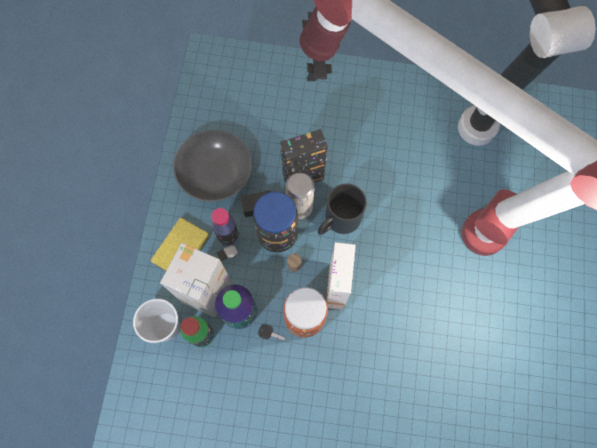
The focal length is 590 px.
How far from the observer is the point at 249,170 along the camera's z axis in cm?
120.1

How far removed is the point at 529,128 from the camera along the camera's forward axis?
797mm

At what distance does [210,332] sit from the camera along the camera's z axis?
1096 millimetres

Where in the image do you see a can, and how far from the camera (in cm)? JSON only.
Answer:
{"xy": [301, 193], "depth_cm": 108.0}

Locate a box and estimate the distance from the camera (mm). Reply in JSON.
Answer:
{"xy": [340, 276], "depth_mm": 989}

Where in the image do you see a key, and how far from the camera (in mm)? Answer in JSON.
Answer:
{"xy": [267, 332], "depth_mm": 1135}

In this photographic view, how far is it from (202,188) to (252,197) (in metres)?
0.113

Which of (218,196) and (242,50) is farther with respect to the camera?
(242,50)

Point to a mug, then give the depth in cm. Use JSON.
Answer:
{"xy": [344, 207], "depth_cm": 120.9}

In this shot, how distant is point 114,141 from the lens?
6.303 feet

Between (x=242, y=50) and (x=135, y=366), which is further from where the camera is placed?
(x=242, y=50)

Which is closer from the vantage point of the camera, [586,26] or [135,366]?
[586,26]

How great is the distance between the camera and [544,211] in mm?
914

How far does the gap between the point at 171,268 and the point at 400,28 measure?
0.520 meters

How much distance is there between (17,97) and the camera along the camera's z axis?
196.7 centimetres

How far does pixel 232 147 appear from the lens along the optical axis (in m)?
1.236

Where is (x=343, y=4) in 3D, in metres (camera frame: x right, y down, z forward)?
(0.068, -0.332, 0.882)

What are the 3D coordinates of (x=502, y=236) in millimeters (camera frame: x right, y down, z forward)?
(373, 22, 1053)

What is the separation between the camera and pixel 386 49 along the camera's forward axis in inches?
79.84

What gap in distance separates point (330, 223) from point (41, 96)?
1278 mm

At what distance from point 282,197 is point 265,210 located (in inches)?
1.51
